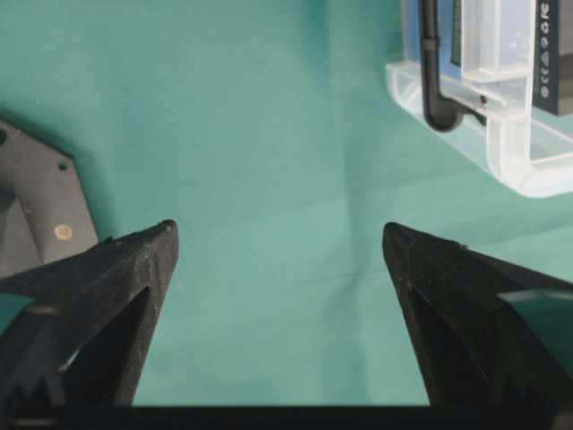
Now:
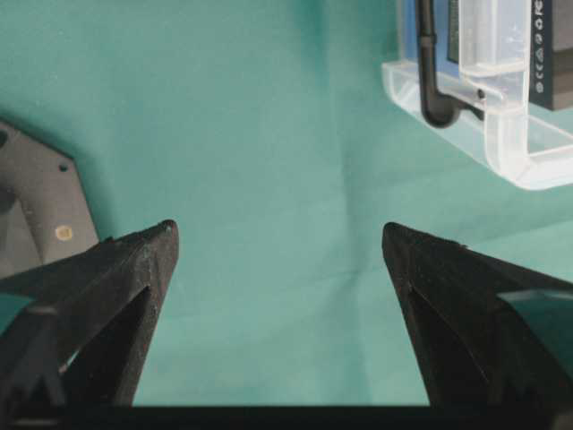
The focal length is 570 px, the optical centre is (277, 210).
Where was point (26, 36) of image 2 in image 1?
[26, 34]
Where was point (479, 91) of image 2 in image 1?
[481, 97]
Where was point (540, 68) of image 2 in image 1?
[545, 72]
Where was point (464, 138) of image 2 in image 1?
[466, 143]
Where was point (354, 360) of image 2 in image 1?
[354, 362]
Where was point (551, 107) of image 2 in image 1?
[557, 113]
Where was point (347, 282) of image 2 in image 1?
[348, 284]
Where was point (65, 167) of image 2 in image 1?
[65, 167]
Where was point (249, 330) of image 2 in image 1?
[249, 330]
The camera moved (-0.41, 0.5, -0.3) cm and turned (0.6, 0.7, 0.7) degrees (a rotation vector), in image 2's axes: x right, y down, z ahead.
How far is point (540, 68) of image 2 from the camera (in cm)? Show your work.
In image 1: (545, 72)
Lens distortion: small
Without the rotation = (545, 72) rotated by (-0.6, -0.7, -0.7) degrees = (534, 76)
Disparity in y = 76 - 68 = 8 px, too small to triangulate
Depth ≈ 30.6 cm
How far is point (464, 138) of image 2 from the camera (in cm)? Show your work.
In image 1: (466, 143)
Lens distortion: small
Without the rotation = (466, 143) rotated by (-0.6, -0.7, -0.7) degrees = (457, 147)
Disparity in y = 147 - 138 = 9 px, too small to triangulate
Depth ≈ 30.2 cm
